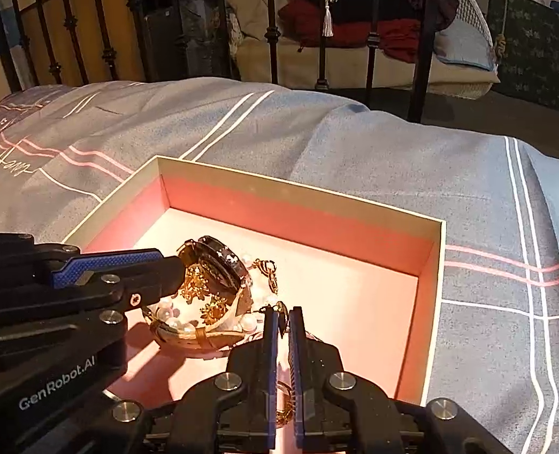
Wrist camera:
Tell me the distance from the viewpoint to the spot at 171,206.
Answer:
25.1cm.
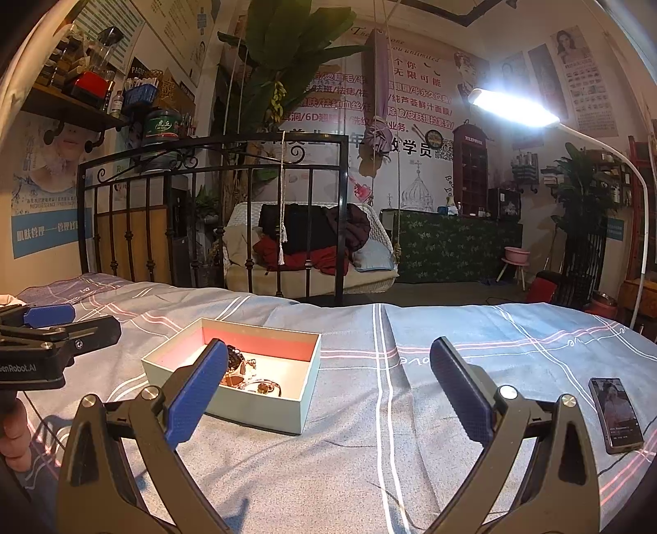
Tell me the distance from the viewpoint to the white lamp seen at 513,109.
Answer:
30.2cm.
